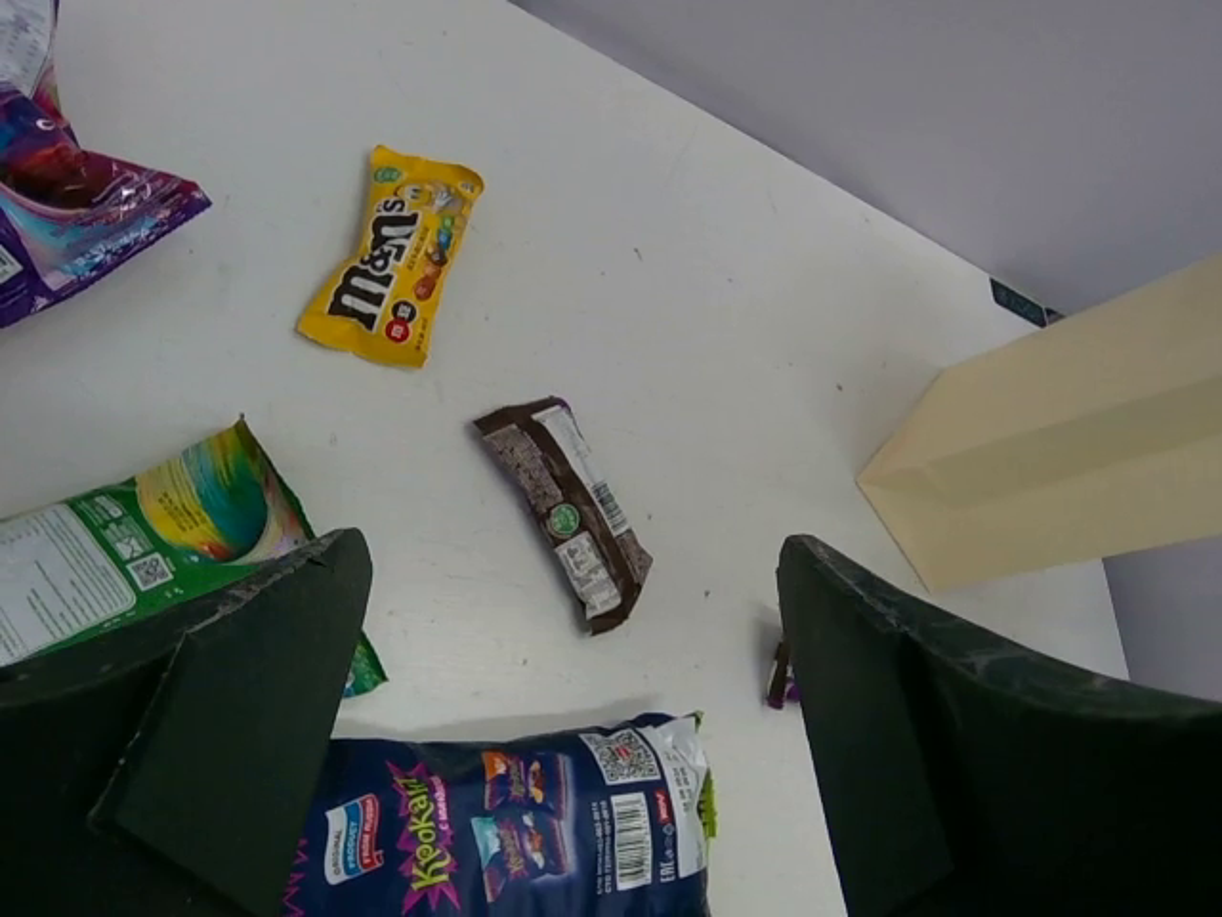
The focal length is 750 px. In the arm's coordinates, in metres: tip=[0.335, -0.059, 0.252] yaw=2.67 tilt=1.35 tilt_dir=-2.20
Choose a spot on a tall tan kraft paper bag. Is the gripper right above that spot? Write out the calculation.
Tall tan kraft paper bag: at (1062, 447)
Spot straight below the gripper: (291, 683)
Error right in the image: about 0.410 m
Error up in the image: about 0.158 m
Image right, in the arm's axes = (cos(yaw), sin(yaw)) = (cos(2.67), sin(2.67)) = (-0.891, 0.454)
Image up, in the arm's axes = (-sin(yaw), cos(yaw)) = (-0.454, -0.891)
Move = error right * image right + error up * image up = 0.410 * (-0.891, 0.454) + 0.158 * (-0.454, -0.891) = (-0.437, 0.045) m
New position = tip + move = (0.335, -0.059) + (-0.437, 0.045) = (-0.102, -0.014) m
Distance to move = sqrt((-0.437)^2 + 0.045^2) = 0.439 m
Lined up (within 0.02 m)? 0.439 >= 0.02, so no
